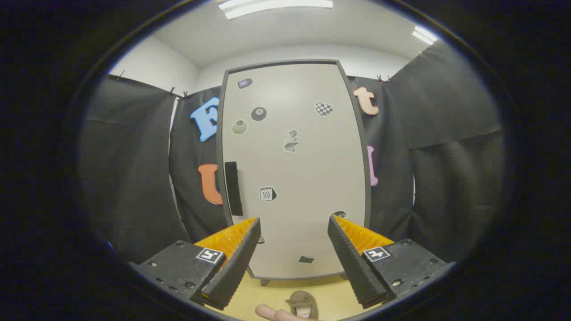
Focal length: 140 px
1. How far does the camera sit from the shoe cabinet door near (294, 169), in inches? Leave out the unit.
12.8
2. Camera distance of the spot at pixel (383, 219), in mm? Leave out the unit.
812
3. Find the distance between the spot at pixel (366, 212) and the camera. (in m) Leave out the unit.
0.307
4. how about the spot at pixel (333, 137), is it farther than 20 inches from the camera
No
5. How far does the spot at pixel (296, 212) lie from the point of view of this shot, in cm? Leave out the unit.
31.9
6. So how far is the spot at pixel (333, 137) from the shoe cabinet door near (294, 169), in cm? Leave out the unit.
12.5
